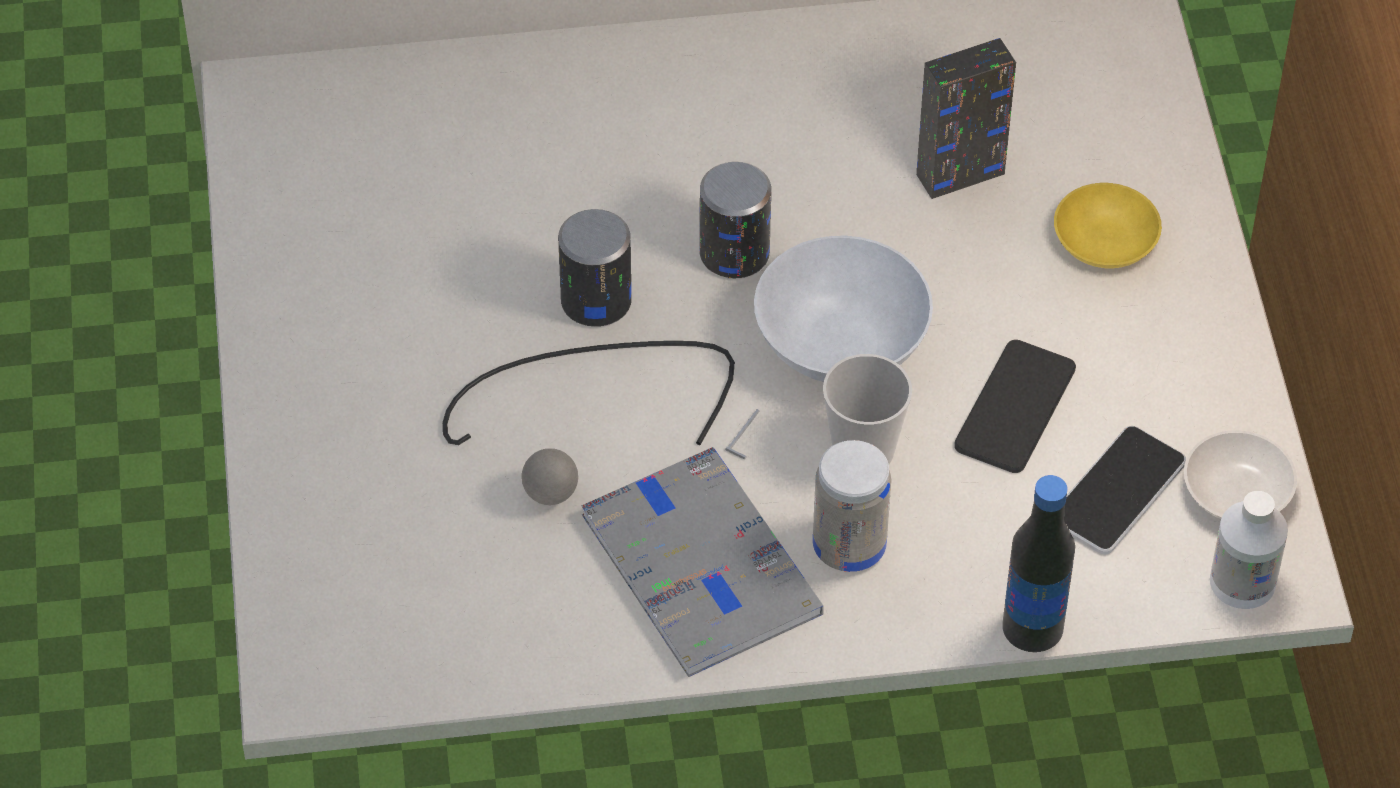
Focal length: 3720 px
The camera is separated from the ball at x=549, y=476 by 3.69 meters.
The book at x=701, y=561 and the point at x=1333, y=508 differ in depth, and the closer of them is the book at x=701, y=561.
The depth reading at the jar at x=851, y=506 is 3.59 meters.
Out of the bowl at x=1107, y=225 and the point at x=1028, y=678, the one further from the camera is the point at x=1028, y=678.
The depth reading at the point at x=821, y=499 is 3.61 meters.
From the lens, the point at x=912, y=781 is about 4.49 meters away.
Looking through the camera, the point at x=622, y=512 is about 3.70 meters away.
